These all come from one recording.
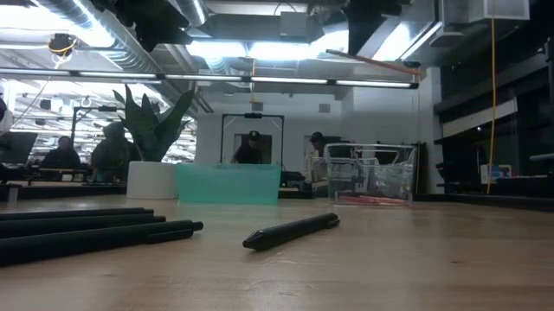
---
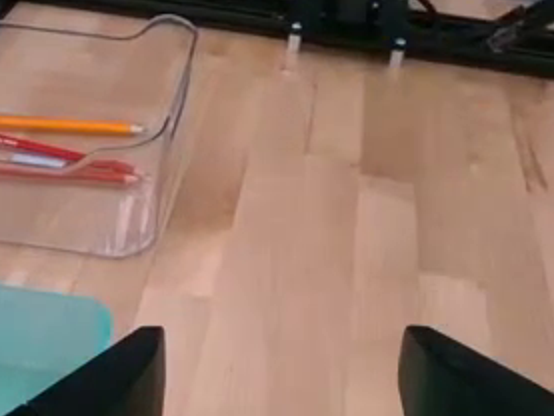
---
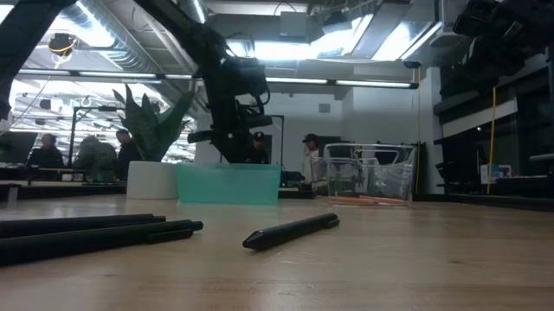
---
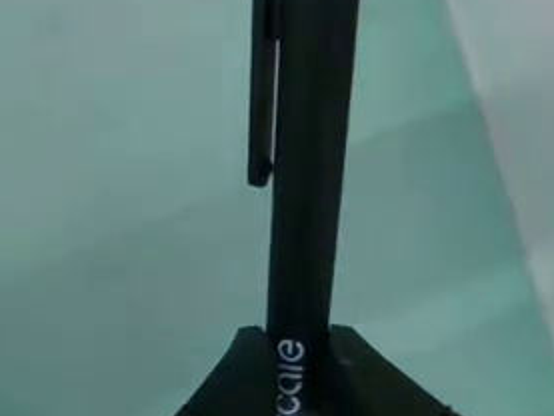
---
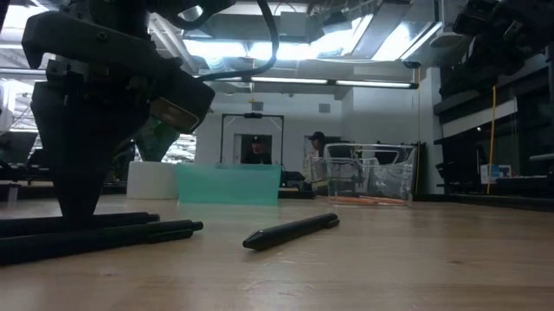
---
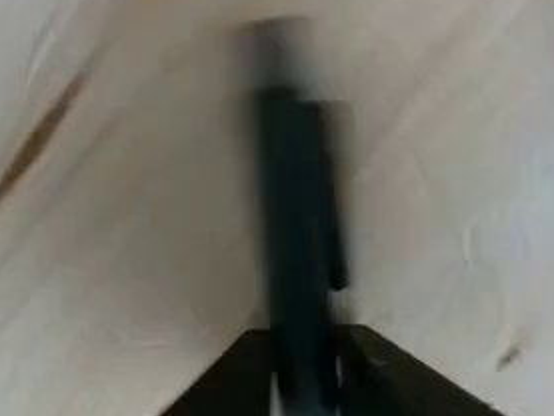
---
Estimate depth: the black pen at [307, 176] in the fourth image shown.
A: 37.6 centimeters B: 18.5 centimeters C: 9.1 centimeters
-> C: 9.1 centimeters
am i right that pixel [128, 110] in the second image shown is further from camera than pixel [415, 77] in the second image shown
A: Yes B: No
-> B: No
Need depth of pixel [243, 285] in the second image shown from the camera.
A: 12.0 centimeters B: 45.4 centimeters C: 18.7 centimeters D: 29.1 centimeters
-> B: 45.4 centimeters
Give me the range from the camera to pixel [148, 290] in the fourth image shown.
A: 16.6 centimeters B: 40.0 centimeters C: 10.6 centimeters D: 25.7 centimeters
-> A: 16.6 centimeters
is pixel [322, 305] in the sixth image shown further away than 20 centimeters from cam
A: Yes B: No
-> B: No
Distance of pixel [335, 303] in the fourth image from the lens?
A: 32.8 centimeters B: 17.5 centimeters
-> B: 17.5 centimeters
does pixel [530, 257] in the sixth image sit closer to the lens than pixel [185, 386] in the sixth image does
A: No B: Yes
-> A: No
